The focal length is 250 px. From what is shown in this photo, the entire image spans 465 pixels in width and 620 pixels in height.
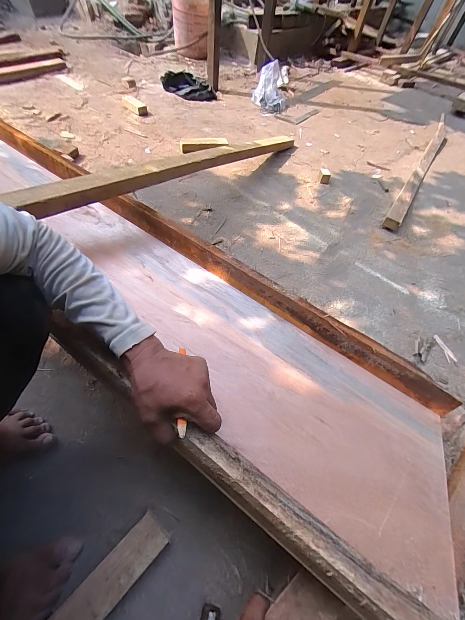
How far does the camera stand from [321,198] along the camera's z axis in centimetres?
106.4

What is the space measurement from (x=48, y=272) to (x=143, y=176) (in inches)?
18.50

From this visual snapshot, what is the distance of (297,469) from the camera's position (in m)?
0.36

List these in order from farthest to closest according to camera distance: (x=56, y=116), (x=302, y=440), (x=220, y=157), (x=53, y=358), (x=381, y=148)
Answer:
1. (x=381, y=148)
2. (x=56, y=116)
3. (x=220, y=157)
4. (x=53, y=358)
5. (x=302, y=440)

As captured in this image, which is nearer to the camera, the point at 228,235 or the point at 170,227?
the point at 170,227

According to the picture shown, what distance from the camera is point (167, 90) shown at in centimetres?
146.5

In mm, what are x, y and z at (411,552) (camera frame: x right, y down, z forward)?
(229, 310, 319)

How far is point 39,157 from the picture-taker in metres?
0.83

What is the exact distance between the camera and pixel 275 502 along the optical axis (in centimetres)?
27.4

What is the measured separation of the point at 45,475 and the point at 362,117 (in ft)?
7.14

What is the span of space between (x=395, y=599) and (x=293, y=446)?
172 mm

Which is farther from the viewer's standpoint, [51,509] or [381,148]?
[381,148]

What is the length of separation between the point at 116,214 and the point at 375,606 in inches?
35.72

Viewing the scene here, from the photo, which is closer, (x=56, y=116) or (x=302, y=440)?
(x=302, y=440)

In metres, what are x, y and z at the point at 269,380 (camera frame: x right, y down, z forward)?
(0.068, 0.129, 0.461)

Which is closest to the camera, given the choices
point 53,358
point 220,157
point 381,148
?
point 53,358

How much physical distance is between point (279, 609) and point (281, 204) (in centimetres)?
107.2

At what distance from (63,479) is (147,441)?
15.3cm

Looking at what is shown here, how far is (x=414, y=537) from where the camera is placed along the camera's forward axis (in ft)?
1.09

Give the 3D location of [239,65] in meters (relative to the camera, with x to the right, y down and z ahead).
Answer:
(0.051, -1.741, 1.779)

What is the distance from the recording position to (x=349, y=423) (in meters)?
0.43

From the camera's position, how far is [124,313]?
0.32 meters

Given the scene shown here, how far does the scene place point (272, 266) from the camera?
0.82m
